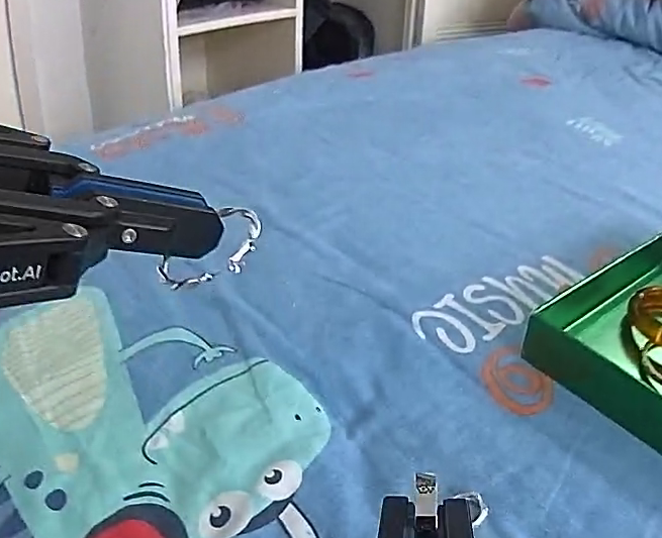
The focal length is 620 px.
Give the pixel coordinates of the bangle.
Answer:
[213,250]

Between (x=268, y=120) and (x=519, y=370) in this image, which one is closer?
(x=519, y=370)

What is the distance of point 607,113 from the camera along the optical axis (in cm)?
78.7

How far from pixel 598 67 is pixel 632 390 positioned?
91.3 centimetres

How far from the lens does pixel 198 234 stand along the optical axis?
8.28 inches

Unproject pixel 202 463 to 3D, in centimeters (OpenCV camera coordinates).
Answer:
(-7.1, 10.2, 31.8)

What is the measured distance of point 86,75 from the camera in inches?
63.99

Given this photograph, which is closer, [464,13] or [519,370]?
[519,370]

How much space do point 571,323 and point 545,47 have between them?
91.7cm

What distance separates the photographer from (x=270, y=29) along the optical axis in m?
1.482

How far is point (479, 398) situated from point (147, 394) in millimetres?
199

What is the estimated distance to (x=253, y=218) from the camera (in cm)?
50.9

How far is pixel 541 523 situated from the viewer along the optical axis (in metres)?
0.269

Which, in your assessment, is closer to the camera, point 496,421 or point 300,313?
point 496,421

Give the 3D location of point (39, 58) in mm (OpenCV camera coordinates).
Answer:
(-809, -594, 1517)

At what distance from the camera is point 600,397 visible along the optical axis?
0.322 m

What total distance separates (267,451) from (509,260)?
24.4 centimetres

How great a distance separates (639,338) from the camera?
1.251ft
